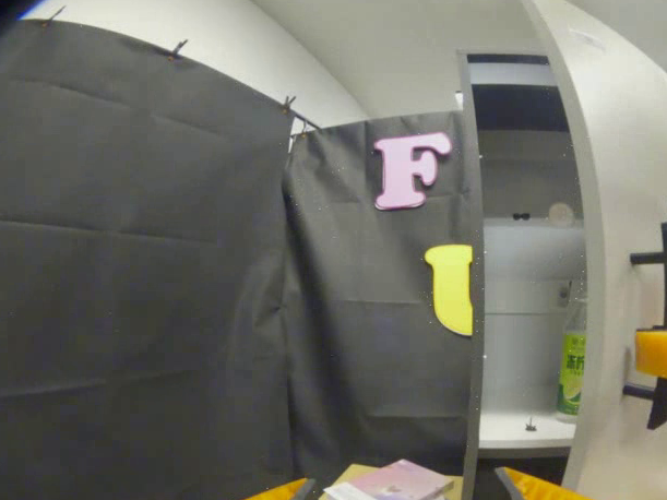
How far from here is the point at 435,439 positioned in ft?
3.29

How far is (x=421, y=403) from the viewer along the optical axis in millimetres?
1053

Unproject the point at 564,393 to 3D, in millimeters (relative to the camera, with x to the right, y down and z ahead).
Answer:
(365, 253, 422)

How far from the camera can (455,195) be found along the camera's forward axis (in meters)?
1.32

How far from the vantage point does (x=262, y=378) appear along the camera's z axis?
112.2cm

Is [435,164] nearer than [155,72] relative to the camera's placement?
No

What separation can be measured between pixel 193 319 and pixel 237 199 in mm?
499

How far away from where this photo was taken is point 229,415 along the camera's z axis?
969 millimetres

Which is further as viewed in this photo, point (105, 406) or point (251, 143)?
point (251, 143)

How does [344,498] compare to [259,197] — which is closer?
[344,498]

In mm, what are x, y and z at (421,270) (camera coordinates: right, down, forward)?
(322, 81, 1245)

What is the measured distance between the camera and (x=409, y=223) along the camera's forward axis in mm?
1333

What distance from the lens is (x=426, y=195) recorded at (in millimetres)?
1355

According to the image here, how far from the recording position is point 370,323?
46.83 inches

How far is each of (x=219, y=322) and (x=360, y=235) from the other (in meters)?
0.64

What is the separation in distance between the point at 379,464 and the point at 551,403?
0.83 meters

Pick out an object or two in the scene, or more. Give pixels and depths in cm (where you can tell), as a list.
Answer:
- bottle (572, 362): 42.3 cm
- cabinet door (620, 259)

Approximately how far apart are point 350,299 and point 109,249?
2.703 feet
